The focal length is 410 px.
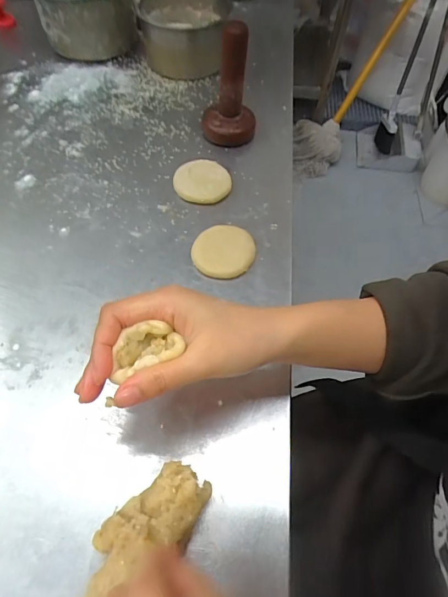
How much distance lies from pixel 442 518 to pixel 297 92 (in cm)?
165.3

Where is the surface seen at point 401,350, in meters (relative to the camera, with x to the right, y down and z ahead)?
(0.132, 0.039, 0.305)

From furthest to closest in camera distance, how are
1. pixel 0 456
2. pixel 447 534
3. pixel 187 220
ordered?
pixel 187 220, pixel 0 456, pixel 447 534

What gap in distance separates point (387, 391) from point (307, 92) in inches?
64.11

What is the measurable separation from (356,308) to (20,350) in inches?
11.34

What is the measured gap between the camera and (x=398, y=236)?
157.1cm

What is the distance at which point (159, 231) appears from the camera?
43.8cm

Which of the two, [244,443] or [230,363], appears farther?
[244,443]

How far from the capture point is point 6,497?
0.299m

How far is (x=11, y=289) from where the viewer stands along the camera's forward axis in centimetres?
39.4

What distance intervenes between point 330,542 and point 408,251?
1.416m

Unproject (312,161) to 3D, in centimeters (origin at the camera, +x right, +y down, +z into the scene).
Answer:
(36.1, -55.8, 166.0)

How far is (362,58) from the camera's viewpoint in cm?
215.1

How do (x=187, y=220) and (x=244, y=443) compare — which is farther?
(x=187, y=220)

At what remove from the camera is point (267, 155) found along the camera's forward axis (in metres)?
0.511

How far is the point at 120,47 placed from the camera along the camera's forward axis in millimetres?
612

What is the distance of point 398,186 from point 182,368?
5.532 ft

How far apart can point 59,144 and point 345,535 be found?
20.81 inches

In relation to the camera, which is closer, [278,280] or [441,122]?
[278,280]

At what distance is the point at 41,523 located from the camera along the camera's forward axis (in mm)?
290

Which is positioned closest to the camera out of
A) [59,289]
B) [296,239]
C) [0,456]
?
[0,456]

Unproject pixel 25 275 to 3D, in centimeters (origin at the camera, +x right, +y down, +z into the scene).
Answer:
(-19.7, -2.3, 40.3)

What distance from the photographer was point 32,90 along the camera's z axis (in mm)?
560
